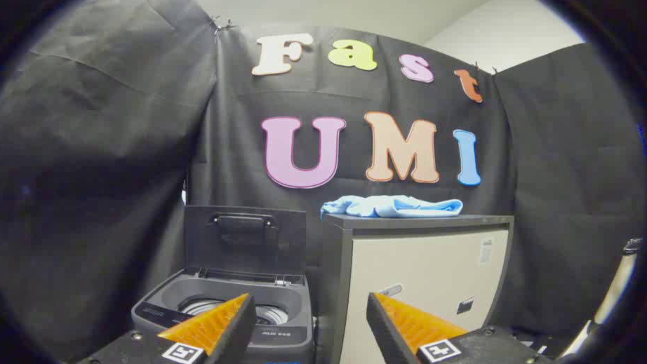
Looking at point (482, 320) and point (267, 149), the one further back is point (267, 149).
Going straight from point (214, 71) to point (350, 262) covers 945 mm.
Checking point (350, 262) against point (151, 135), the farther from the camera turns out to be point (151, 135).
